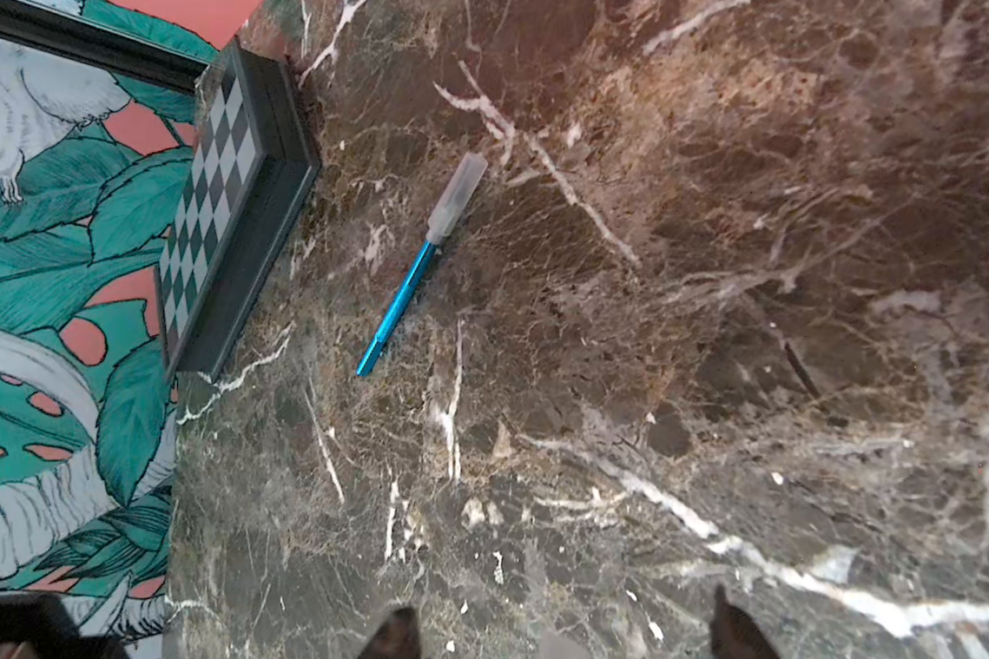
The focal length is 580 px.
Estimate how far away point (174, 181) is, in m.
0.67
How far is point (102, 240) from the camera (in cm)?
61.7
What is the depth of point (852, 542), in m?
0.16
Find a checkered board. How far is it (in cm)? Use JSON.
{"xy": [252, 157], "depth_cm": 39.4}
